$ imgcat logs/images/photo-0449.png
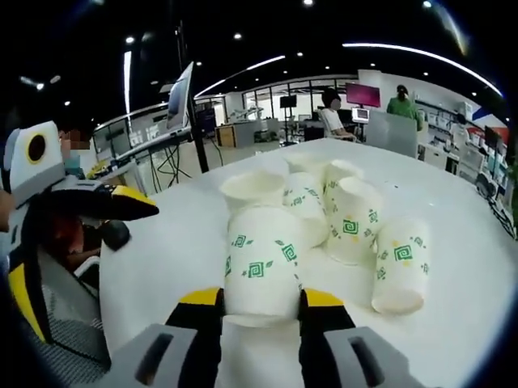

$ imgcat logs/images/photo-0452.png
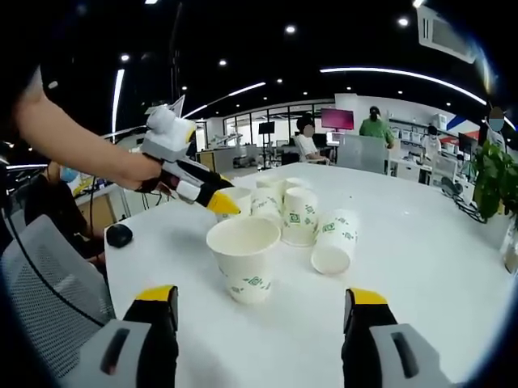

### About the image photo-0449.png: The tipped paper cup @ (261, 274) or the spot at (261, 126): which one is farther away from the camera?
The more distant is the spot at (261, 126).

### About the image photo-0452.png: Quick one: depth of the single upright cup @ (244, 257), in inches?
Roughly 5.5 in.

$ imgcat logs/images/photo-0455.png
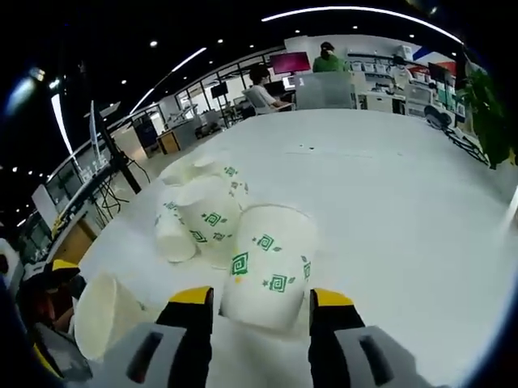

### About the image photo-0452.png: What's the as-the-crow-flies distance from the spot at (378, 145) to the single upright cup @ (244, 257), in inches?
60.8 in

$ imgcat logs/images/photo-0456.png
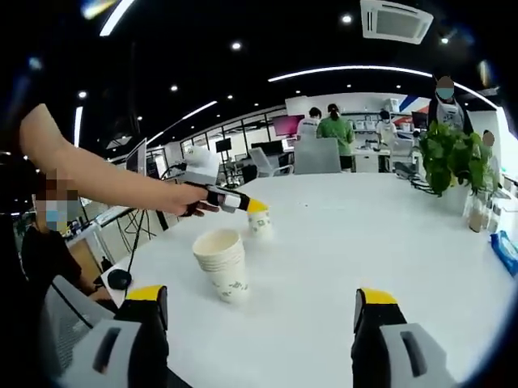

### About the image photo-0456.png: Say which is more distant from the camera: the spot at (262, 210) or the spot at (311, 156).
The spot at (311, 156) is further.

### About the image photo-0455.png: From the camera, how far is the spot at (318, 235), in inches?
7.0 in from the camera.

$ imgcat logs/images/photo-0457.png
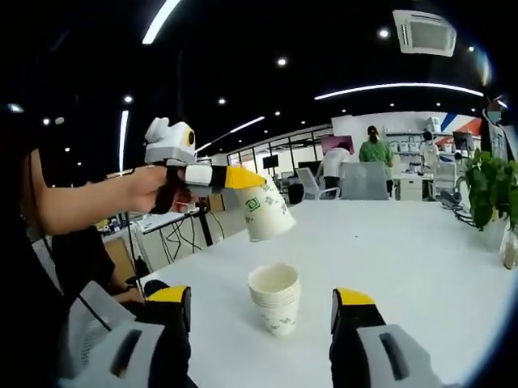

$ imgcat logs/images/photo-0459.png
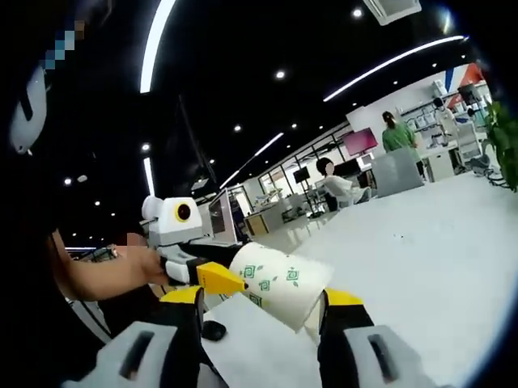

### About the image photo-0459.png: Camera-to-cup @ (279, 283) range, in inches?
The depth is 4.8 in.

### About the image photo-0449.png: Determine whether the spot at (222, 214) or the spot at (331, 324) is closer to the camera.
The spot at (331, 324) is in front.

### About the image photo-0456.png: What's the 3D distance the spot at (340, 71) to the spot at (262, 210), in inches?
About 183.2 in, straight-line.

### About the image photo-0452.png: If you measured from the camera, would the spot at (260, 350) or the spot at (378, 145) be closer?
That would be the spot at (260, 350).

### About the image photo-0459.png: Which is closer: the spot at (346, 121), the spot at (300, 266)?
The closer one is the spot at (300, 266).

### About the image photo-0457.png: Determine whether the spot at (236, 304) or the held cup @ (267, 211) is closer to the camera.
Looks like the held cup @ (267, 211).

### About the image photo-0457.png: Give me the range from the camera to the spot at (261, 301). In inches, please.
Roughly 8.0 in from the viewpoint.

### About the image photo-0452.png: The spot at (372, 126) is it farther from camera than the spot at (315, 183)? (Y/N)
Y

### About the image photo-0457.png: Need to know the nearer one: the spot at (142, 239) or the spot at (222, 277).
It looks like the spot at (222, 277) is nearer.

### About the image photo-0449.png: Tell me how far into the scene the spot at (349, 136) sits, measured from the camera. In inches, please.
Depth: 67.7 in.

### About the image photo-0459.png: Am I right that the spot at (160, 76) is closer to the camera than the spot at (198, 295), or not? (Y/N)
N

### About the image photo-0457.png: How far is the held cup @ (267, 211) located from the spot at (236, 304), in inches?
Roughly 9.3 in.

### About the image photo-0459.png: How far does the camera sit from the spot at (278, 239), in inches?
It's roughly 156.7 in from the lens.

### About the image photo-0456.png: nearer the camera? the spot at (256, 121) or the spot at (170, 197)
The spot at (170, 197) is the nearer one.

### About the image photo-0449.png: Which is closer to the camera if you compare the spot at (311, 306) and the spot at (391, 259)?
The spot at (311, 306) is nearer the lens.

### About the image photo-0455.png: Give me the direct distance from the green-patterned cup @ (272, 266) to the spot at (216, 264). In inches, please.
About 3.8 in apart.

